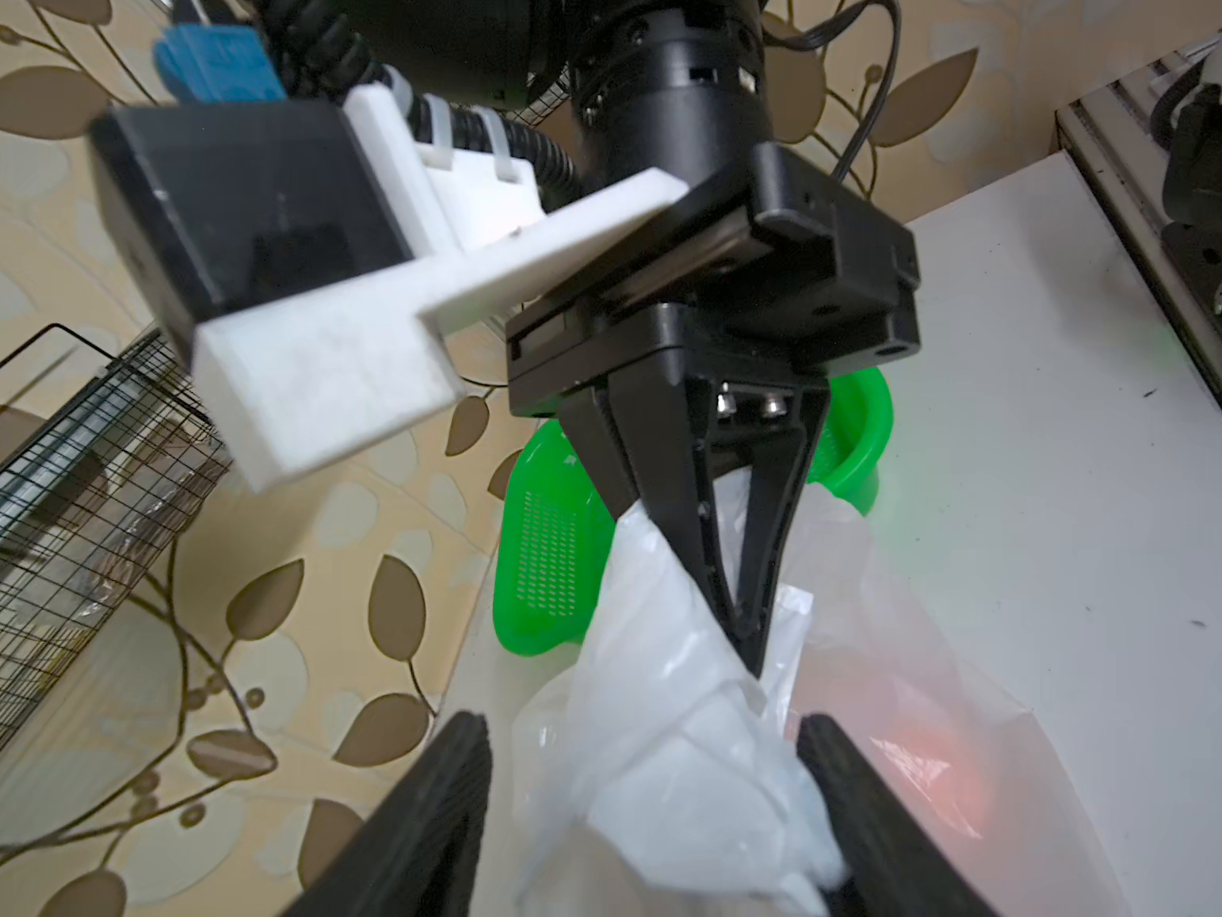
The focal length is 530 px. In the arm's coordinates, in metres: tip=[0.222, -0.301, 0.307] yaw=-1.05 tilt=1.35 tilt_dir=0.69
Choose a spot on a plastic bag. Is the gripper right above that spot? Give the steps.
Plastic bag: at (1019, 789)
Spot straight below the gripper: (645, 739)
Error right in the picture ≈ 0.028 m
Error up in the picture ≈ 0.051 m, ignoring height (the point only appears below the landing spot because of the viewpoint)
Picture right, in the arm's axes = (cos(yaw), sin(yaw)) = (cos(-1.05), sin(-1.05)) = (0.498, -0.867)
Picture up, in the arm's axes = (-sin(yaw), cos(yaw)) = (0.867, 0.498)
Move = error right × picture right + error up × picture up = 0.028 × (0.498, -0.867) + 0.051 × (0.867, 0.498) = (0.058, 0.001) m
Goal = tip + move = (0.222, -0.301) + (0.058, 0.001) = (0.280, -0.300) m
Length of the move = √(0.058² + 0.001²) = 0.058 m
Lined up (within 0.02 m)? 0.058 ≥ 0.02, so no
